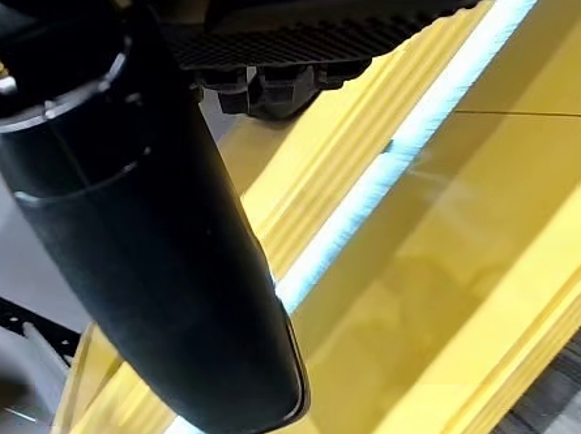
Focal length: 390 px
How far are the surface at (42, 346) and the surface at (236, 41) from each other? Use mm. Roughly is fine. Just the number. 851
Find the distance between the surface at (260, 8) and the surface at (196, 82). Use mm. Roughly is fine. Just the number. 46
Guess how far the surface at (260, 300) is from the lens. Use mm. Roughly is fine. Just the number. 85
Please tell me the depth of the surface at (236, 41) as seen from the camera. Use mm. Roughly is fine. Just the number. 69
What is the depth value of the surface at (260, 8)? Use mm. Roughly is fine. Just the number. 58
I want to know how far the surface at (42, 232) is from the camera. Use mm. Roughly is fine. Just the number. 65
